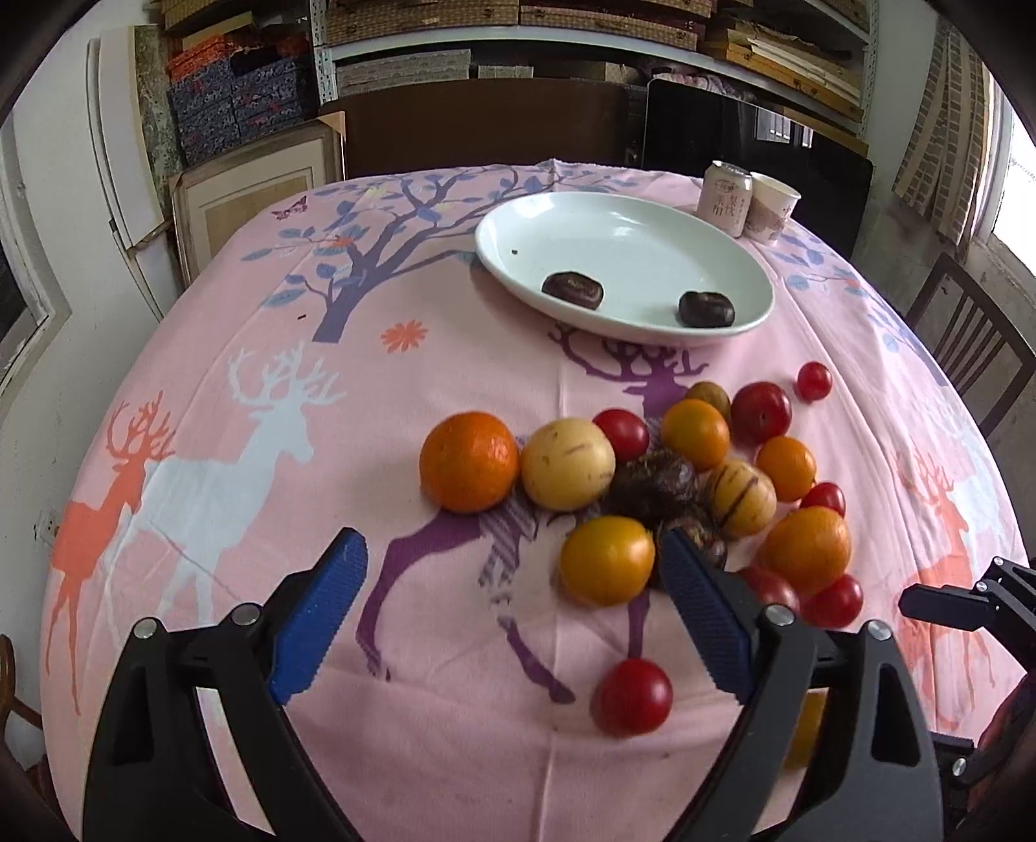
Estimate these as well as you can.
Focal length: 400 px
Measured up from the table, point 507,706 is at 0.000 meters.
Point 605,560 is 0.031 meters above the table.
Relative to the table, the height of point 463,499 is 0.020 meters.
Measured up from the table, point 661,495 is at 0.030 meters.
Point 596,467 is 0.031 meters above the table.
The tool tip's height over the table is 0.045 meters.
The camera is 0.170 meters above the table.
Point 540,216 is 0.015 meters above the table.
